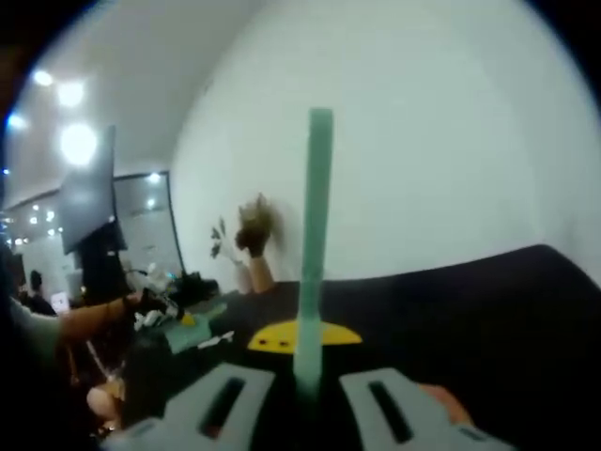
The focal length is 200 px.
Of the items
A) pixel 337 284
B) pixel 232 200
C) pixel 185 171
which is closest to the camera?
pixel 337 284

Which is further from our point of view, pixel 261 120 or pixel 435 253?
pixel 261 120

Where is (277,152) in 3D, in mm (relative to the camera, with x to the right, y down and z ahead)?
(-121, -293, 736)

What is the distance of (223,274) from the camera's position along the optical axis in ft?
4.300

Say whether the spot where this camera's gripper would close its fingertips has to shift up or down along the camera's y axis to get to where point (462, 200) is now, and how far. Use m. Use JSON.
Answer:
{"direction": "up", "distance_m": 0.118}

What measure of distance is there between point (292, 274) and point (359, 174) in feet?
1.593

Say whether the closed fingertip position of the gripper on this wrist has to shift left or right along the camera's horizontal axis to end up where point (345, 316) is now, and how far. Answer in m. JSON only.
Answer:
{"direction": "right", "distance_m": 0.063}

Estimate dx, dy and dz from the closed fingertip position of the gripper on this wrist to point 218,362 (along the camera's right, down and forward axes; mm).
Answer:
(-173, 189, 139)

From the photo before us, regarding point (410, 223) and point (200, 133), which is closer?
point (410, 223)

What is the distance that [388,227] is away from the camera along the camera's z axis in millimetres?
508

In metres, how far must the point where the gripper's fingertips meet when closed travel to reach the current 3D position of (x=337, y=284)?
0.493

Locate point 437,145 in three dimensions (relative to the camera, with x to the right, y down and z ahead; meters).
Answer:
(0.314, -0.199, 0.377)

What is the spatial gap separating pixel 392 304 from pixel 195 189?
5.361 ft

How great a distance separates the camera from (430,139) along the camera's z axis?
38.4cm

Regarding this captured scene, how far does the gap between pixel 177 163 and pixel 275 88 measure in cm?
179.7

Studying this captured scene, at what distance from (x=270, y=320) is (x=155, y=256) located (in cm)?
246.5

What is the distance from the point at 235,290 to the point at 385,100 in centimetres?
95.5

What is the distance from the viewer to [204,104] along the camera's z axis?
47.14 inches

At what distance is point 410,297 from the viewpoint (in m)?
0.342

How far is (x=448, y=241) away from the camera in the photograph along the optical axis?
401mm

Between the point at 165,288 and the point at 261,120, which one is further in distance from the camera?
the point at 261,120

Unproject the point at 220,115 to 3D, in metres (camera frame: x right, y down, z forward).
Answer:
(-0.559, -0.710, 1.020)

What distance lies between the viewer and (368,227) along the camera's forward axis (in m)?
0.548

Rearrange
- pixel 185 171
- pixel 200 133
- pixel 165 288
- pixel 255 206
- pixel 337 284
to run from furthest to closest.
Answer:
pixel 185 171, pixel 200 133, pixel 255 206, pixel 337 284, pixel 165 288

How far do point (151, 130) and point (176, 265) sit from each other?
1.717 m

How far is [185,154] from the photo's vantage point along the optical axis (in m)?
1.588

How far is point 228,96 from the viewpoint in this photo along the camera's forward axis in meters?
0.937
